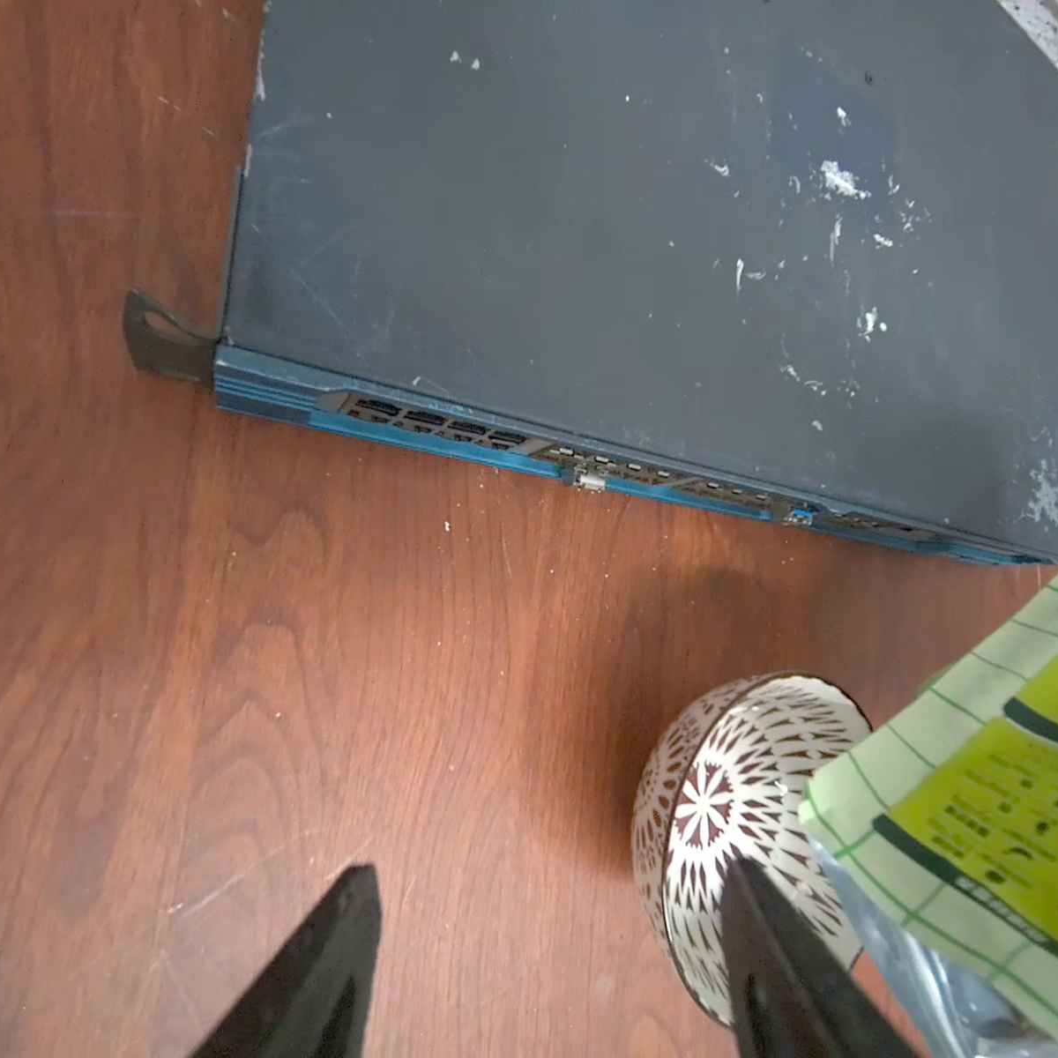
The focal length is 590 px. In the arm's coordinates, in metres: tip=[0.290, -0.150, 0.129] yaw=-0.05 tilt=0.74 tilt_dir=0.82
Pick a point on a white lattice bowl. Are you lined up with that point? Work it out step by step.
White lattice bowl: pixel (736, 758)
Where the gripper would land if lowered vertically: (379, 733)
Gap right in the image ~ 0.140 m
Gap up in the image ~ -0.022 m
Image right, in the arm's axes = (cos(yaw), sin(yaw)) = (cos(-0.05), sin(-0.05)) = (0.999, -0.050)
Image up, in the arm's axes = (-sin(yaw), cos(yaw)) = (0.050, 0.999)
Move = gap right * image right + gap up * image up = 0.140 * (0.999, -0.050) + (-0.022) * (0.050, 0.999) = (0.139, -0.029) m
New position = tip + move = (0.290, -0.150) + (0.139, -0.029) = (0.429, -0.179) m
Length of the move = sqrt(0.139**2 + (-0.029)**2) = 0.142 m
Lined up (within 0.02 m)? 0.142 >= 0.02, so no
